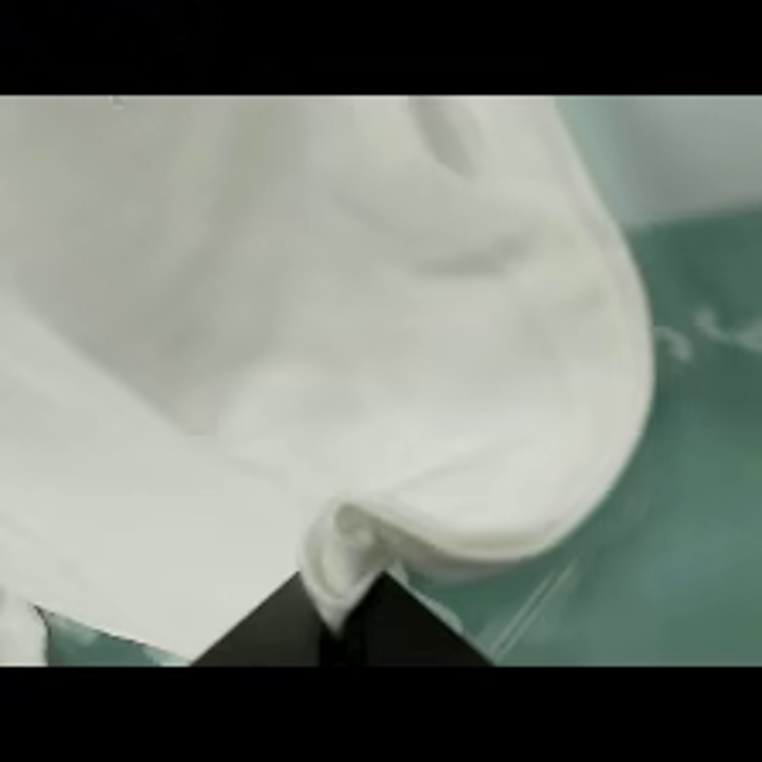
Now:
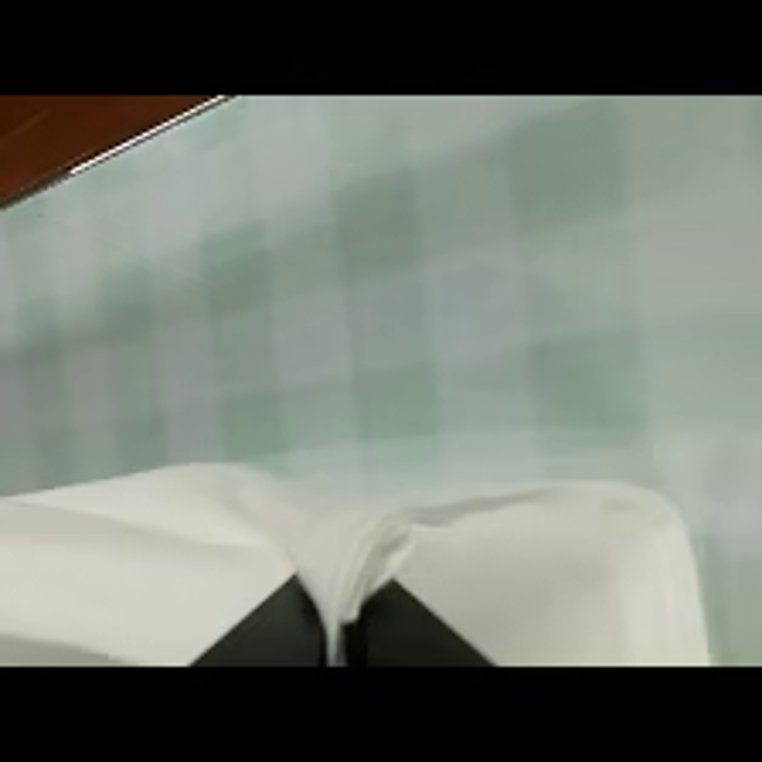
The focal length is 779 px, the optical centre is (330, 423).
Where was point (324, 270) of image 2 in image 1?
out of view
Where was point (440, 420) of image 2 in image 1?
out of view
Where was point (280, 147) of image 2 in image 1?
out of view
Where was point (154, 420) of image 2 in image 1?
out of view
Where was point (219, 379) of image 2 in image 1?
out of view
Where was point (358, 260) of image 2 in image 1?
out of view
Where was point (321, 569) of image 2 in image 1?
moved
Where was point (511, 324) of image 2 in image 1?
out of view
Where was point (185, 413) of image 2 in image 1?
out of view
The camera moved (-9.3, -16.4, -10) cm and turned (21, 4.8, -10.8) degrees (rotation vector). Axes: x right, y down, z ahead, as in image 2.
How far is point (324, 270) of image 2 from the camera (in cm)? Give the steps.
In image 1: out of view, so can't triangulate
Estimated depth ~ 34.7 cm
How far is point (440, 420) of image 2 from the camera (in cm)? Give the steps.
In image 1: out of view, so can't triangulate
Estimated depth ~ 31.9 cm
